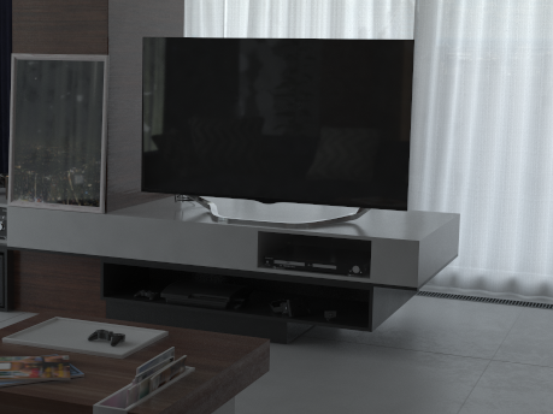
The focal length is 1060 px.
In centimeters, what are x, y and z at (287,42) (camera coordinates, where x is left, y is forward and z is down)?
(-4, 452, -70)

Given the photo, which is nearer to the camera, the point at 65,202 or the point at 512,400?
the point at 512,400

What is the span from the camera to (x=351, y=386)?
3.97 meters

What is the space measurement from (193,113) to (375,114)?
0.82m

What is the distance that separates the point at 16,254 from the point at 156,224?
79 centimetres

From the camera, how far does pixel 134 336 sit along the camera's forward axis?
324 cm

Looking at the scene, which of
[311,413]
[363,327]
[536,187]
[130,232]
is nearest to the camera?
[311,413]

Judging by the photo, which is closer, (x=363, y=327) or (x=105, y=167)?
(x=363, y=327)

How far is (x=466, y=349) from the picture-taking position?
455 cm

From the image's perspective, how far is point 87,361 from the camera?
9.74ft

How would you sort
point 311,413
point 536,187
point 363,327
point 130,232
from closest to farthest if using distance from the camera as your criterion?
point 311,413
point 363,327
point 130,232
point 536,187

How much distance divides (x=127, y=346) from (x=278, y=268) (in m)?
1.41

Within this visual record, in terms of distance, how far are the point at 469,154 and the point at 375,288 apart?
5.28ft

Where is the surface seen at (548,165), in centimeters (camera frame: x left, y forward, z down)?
(-139, 553, -21)

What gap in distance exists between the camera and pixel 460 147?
565cm

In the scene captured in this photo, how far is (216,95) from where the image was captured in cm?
465

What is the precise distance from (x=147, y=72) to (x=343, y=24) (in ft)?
4.85

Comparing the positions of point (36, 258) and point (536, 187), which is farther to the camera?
point (536, 187)

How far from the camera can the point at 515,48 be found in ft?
18.0

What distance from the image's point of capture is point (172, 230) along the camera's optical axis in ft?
15.0

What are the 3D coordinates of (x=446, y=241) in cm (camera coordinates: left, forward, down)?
(-75, 475, 15)

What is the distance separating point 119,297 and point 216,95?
39.3 inches

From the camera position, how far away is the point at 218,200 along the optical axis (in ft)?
17.3
